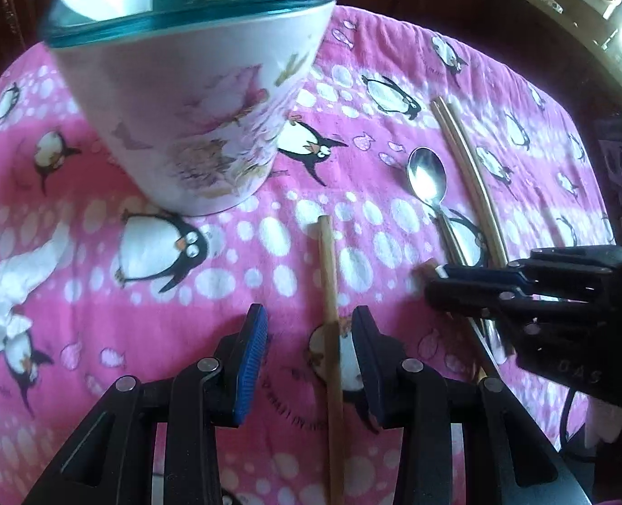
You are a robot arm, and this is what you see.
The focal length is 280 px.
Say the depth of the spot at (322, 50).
0.200 metres.
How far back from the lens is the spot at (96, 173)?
0.136 metres.
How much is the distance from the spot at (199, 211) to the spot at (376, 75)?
0.204 metres.
